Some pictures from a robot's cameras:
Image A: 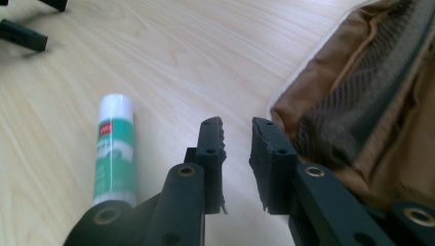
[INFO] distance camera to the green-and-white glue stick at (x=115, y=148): 6.0 in.
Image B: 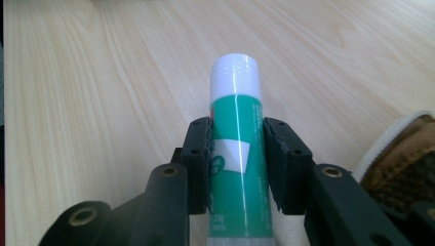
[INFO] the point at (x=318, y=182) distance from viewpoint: 2.5 in.
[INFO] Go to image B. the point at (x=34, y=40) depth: 7.6 in.
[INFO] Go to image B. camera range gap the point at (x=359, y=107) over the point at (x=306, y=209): 2.7 in.
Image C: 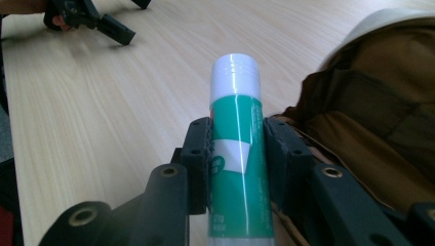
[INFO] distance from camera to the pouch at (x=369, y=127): 6.2 in.
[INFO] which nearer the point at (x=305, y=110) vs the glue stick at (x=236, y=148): The glue stick at (x=236, y=148).
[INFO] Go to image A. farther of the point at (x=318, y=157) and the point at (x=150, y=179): The point at (x=150, y=179).
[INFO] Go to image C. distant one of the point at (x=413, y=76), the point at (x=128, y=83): The point at (x=128, y=83).
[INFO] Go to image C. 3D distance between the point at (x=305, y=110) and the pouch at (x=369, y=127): 1.8 in.
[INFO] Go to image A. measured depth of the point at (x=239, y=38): 9.9 in.
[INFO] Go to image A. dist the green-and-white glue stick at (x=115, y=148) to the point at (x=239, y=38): 7.0 in.
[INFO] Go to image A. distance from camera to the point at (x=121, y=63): 9.5 in.
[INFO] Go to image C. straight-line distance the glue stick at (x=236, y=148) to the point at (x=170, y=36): 10.3 in.
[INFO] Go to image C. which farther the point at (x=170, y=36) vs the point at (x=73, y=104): The point at (x=170, y=36).
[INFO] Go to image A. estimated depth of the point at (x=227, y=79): 8.4 in.
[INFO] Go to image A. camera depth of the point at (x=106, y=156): 5.8 in.
